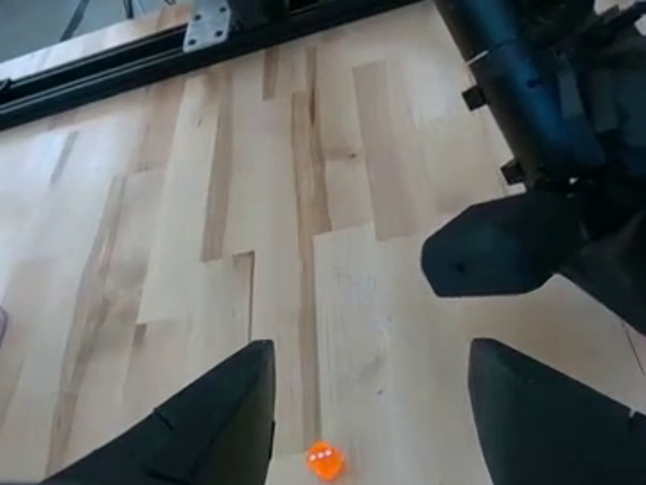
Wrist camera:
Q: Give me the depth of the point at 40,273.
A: roughly 47.3 centimetres
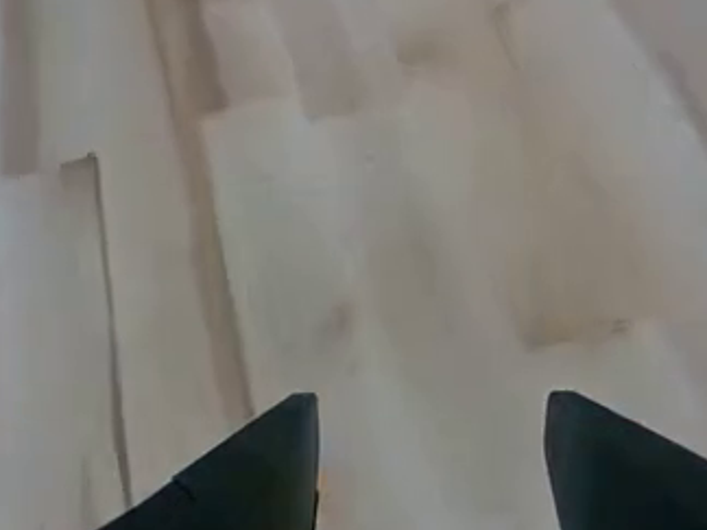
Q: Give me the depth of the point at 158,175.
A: roughly 28.8 centimetres
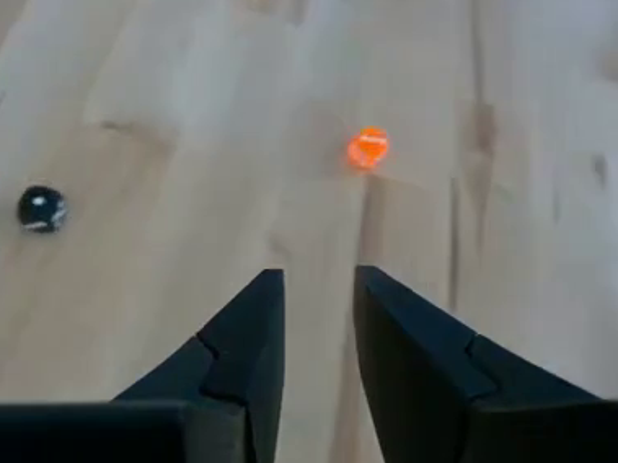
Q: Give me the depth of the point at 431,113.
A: roughly 27.8 centimetres
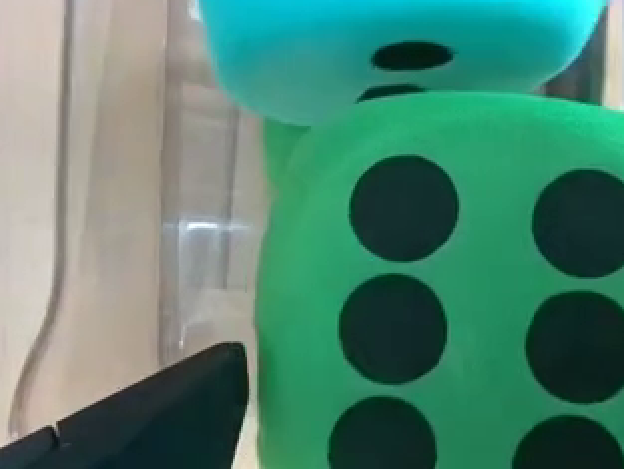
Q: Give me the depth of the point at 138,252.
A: roughly 26.6 centimetres
